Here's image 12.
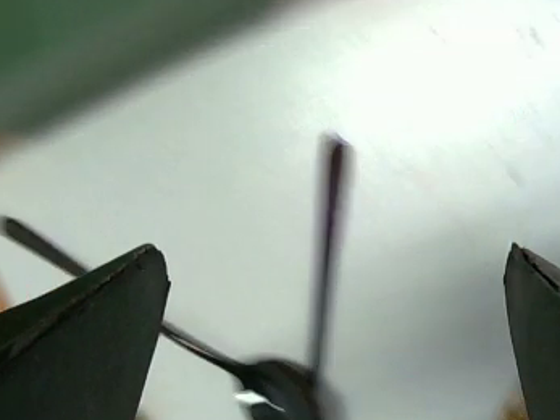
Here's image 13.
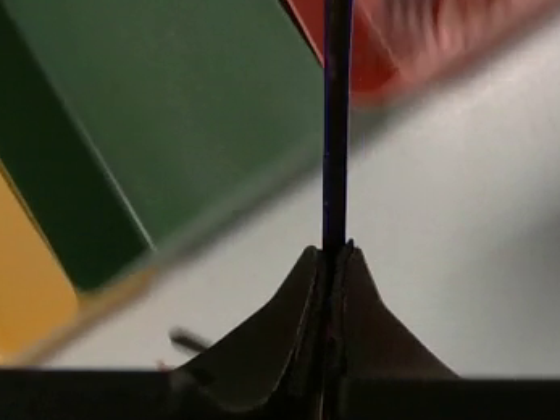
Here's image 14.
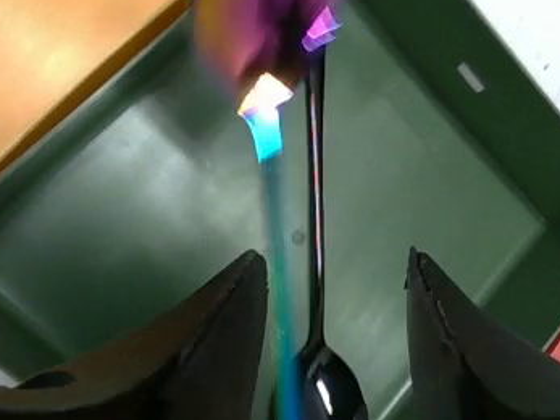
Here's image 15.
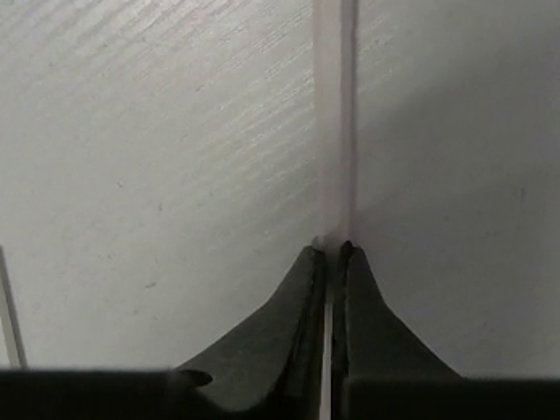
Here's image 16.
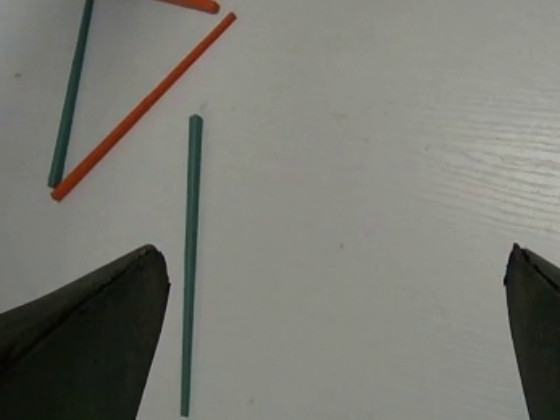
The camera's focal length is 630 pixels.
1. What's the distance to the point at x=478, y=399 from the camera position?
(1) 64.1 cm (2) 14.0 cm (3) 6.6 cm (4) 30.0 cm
4
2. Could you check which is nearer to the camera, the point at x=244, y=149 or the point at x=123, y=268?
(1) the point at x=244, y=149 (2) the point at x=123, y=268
2
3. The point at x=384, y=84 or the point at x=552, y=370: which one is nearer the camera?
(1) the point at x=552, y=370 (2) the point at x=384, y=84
1
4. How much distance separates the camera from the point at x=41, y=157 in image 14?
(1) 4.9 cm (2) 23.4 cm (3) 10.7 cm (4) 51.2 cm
2
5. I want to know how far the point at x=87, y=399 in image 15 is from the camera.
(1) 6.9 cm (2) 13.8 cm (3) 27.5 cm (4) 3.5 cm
4
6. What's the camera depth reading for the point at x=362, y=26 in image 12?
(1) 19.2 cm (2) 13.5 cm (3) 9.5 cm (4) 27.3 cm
4
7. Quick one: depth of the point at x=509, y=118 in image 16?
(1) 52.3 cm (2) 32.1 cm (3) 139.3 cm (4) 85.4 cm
2
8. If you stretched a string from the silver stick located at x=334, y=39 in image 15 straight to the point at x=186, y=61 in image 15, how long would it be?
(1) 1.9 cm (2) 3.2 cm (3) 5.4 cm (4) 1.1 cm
2
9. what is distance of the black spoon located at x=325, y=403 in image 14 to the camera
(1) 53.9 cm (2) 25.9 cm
2
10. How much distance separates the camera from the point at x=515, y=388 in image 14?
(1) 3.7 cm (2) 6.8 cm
2
